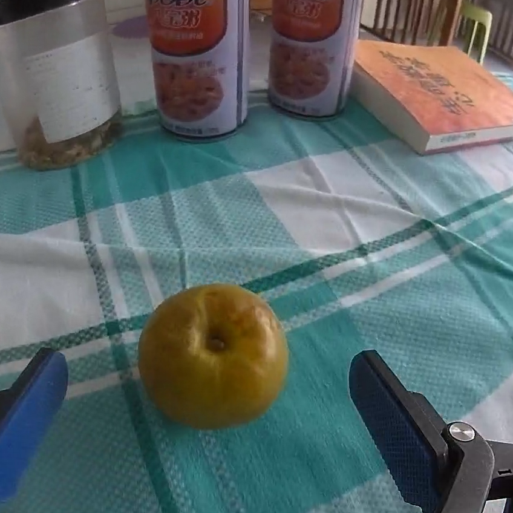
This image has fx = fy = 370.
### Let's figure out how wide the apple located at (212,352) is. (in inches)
1.8

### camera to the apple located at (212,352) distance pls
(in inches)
4.0

